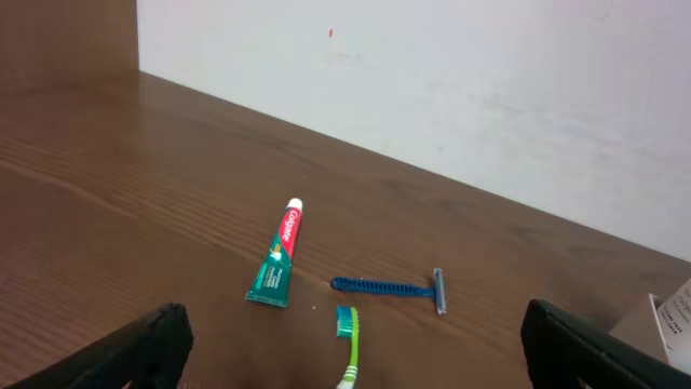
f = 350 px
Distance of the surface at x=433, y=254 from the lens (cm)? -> 41.9
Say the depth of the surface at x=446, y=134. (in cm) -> 58.3
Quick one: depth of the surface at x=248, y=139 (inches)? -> 21.5
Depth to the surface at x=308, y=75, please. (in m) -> 0.594
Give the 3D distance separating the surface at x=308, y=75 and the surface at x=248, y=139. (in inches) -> 6.1
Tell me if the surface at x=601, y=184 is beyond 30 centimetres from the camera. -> yes
